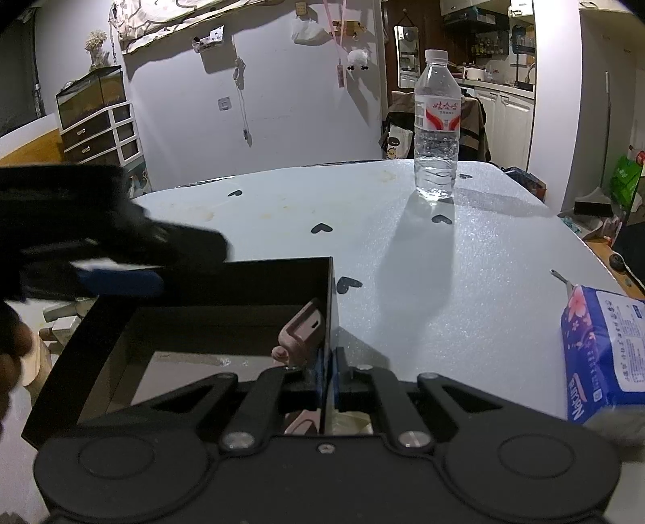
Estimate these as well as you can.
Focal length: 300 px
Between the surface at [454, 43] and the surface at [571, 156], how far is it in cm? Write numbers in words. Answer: Two hundred twenty-two centimetres.
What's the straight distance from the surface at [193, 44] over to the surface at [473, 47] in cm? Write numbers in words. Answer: Two hundred ninety-five centimetres.
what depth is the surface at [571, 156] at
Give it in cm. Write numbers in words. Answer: One hundred nine centimetres.
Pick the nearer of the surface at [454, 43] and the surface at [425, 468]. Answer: The surface at [425, 468].
